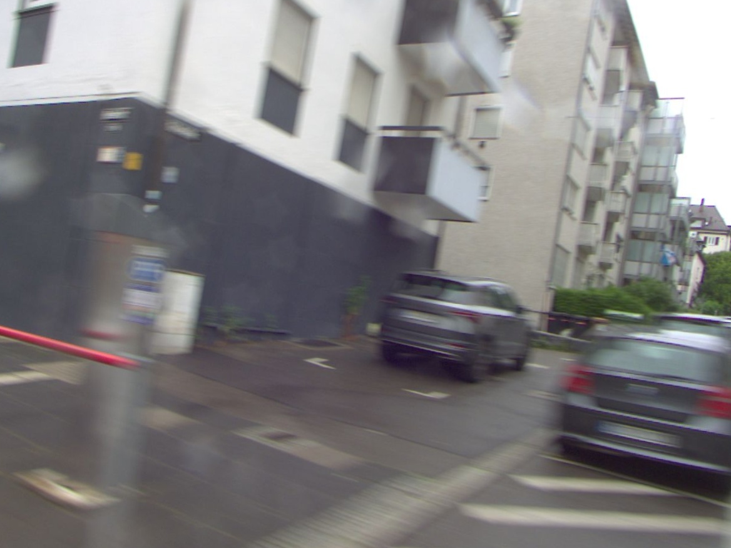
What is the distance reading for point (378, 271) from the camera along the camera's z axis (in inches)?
531

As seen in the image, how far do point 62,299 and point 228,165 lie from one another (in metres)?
3.01

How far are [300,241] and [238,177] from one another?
2.01 metres

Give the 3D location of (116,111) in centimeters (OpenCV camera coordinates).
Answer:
(-321, -202, 772)

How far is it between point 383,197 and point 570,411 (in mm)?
7834

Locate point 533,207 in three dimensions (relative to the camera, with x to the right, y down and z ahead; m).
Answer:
(6.90, -2.65, 26.67)

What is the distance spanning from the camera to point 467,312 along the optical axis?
9.56 meters

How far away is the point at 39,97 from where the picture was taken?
8.66 m

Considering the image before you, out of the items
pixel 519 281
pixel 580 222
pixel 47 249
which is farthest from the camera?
pixel 580 222

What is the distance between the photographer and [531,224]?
2659 cm

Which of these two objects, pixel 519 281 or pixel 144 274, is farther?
pixel 519 281

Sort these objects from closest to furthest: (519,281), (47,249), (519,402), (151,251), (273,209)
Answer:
1. (151,251)
2. (47,249)
3. (519,402)
4. (273,209)
5. (519,281)

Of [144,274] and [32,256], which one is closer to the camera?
[144,274]

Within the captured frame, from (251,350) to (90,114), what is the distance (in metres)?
4.05

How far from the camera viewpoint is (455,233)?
28.2m

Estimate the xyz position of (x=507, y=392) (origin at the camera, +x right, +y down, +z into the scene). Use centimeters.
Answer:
(217, 177, 979)

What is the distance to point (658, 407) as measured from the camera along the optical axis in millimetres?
5917

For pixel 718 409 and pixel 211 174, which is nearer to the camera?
pixel 718 409

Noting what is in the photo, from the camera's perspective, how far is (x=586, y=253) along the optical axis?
31.3 metres

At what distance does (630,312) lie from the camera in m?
25.8

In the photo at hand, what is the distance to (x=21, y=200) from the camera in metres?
8.54

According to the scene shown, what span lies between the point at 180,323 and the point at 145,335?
4.68m

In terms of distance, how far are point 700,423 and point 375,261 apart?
8.19 m
